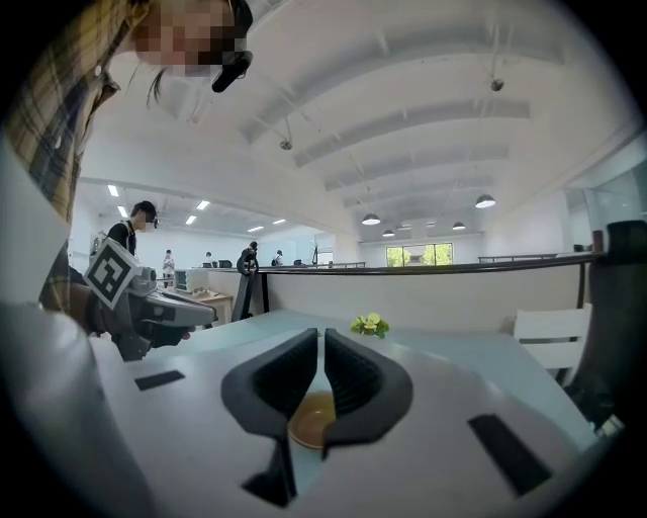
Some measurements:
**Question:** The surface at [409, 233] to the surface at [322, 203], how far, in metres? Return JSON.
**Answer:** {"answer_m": 3.63}

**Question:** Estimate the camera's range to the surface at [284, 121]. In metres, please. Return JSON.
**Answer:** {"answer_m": 2.23}

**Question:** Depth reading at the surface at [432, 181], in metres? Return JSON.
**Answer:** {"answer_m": 3.92}

